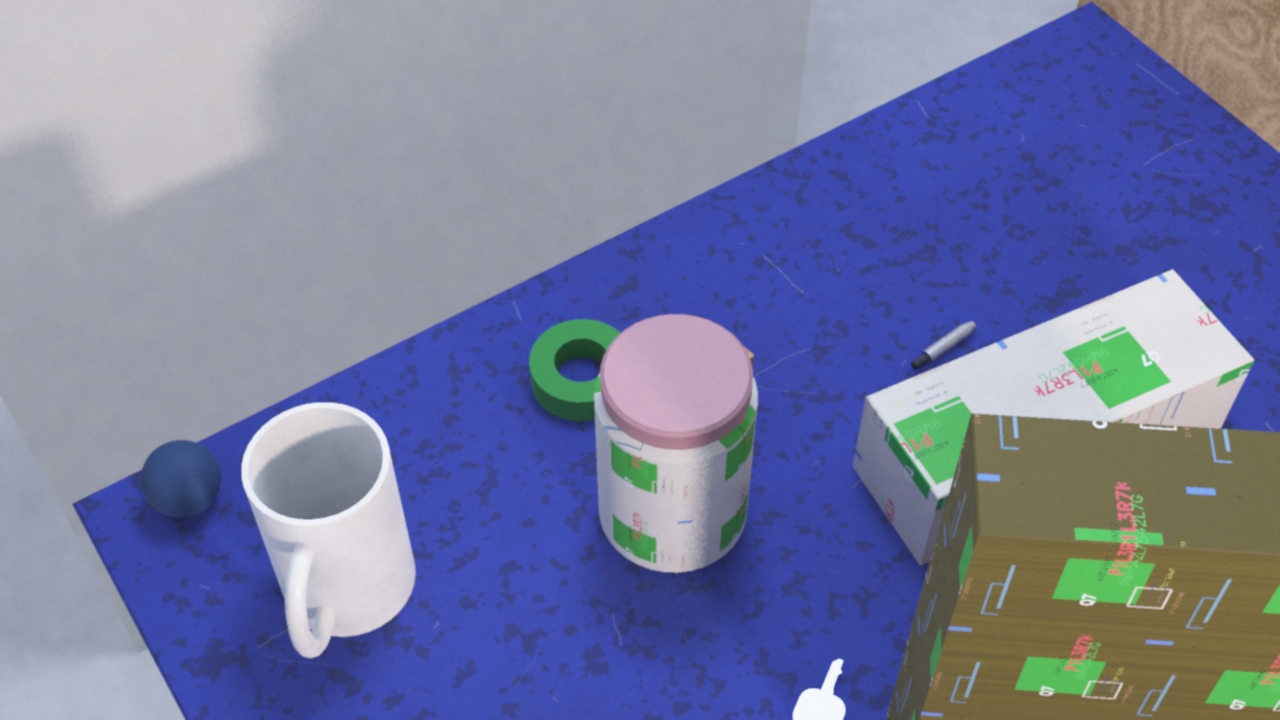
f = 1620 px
i need the depth for the box at pixel x=1049, y=374
Reply in plain English. Answer: The box at pixel x=1049, y=374 sits 88 cm from the camera.
Find the distance between the spot at pixel x=955, y=589 and the camera. Reply in plain English. Answer: Relative to the camera, the spot at pixel x=955, y=589 sits at a depth of 60 cm.
What distance separates the jar at pixel x=674, y=441 from the camera? Reply in plain English. Answer: The image puts the jar at pixel x=674, y=441 at a depth of 78 cm.
I need to know: is the spot at pixel x=140, y=9 nearer the camera than the mug at pixel x=340, y=548 is? Answer yes or no. Answer: No
Estimate the distance from the camera to the ball at pixel x=180, y=478. Reply in plain English. Answer: The ball at pixel x=180, y=478 sits 87 cm from the camera.
